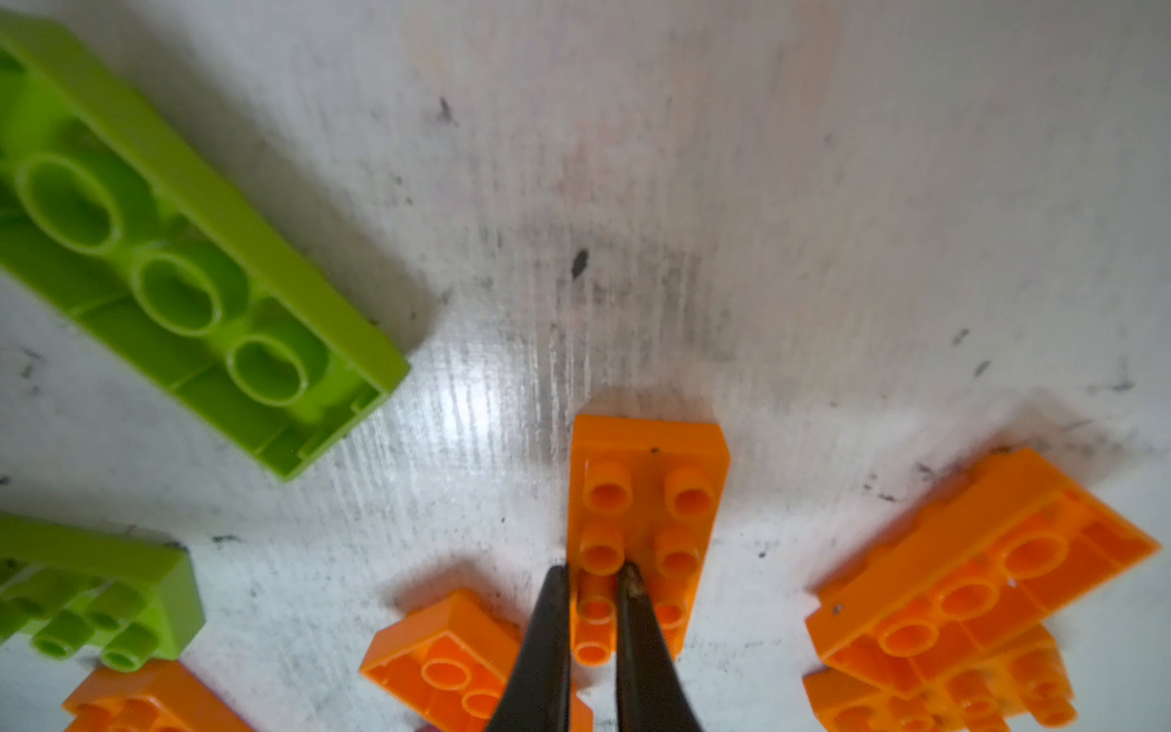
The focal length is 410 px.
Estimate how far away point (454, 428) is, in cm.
9.3
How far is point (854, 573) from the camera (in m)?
0.114
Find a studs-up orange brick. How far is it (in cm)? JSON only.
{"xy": [648, 471], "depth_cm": 8.5}
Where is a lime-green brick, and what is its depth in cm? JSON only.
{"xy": [136, 240], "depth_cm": 6.3}
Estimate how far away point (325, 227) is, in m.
0.075
